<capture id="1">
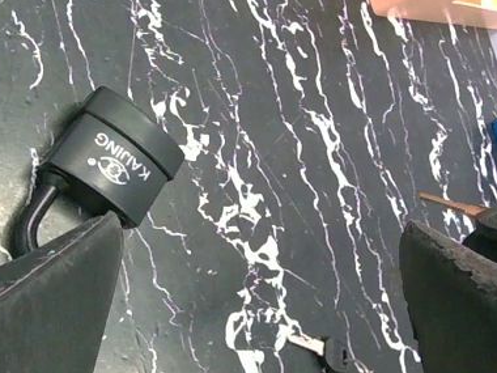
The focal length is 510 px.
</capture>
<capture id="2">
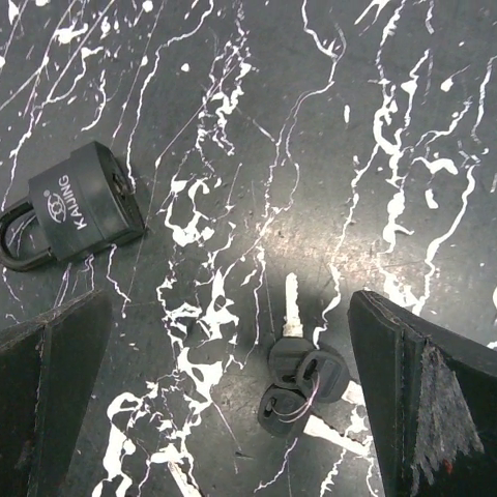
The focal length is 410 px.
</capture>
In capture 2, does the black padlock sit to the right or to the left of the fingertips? left
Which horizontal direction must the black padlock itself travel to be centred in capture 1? right
